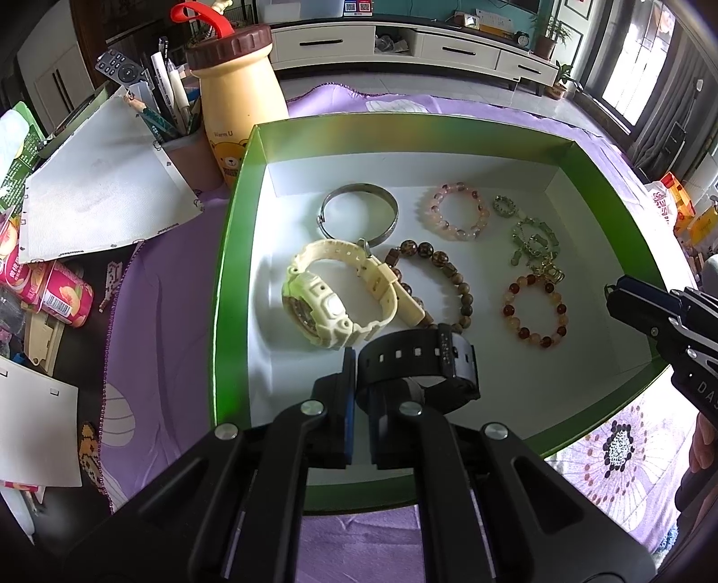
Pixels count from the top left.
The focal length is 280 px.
Question: Can you tell how far pixel column 478, row 345 is from the camera?
Answer: 159 millimeters

Question: Depth estimate for pixel column 562, row 282, please.
Answer: 181 millimeters

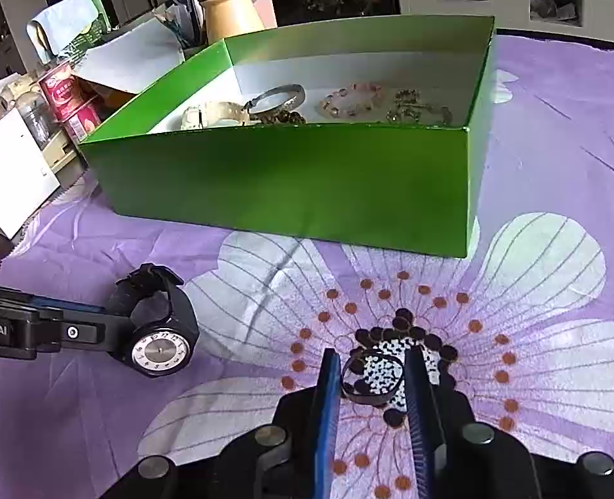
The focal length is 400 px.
Question: Can you tell how far pixel column 464, row 108 is from the camera?
Answer: 279 millimeters

Question: Depth estimate for pixel column 411, row 127, please.
Answer: 143 millimeters

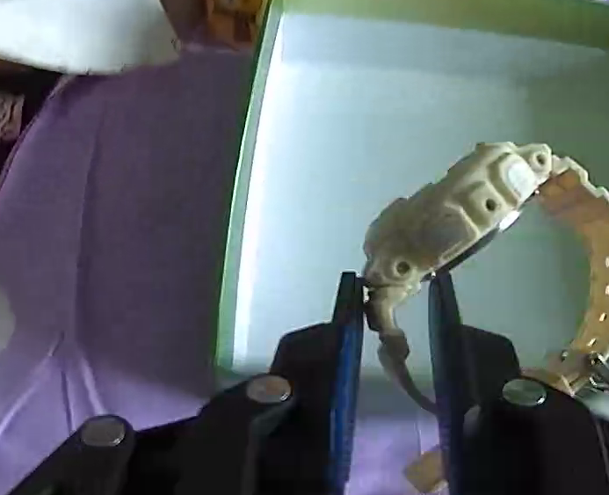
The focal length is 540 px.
Question: Can you tell how far pixel column 265, row 51 is from the camera?
Answer: 224 millimeters

Question: Depth estimate for pixel column 136, row 231, please.
Answer: 250 millimeters

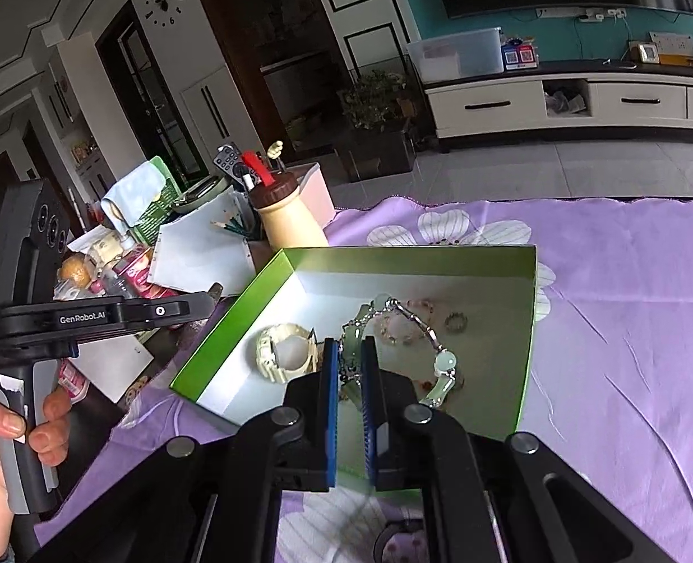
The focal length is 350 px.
Question: Can you tell how far pixel column 256, row 67 is from the camera?
Answer: 2323 millimeters

Question: Depth estimate for pixel column 73, row 187, please.
Answer: 3284 millimeters

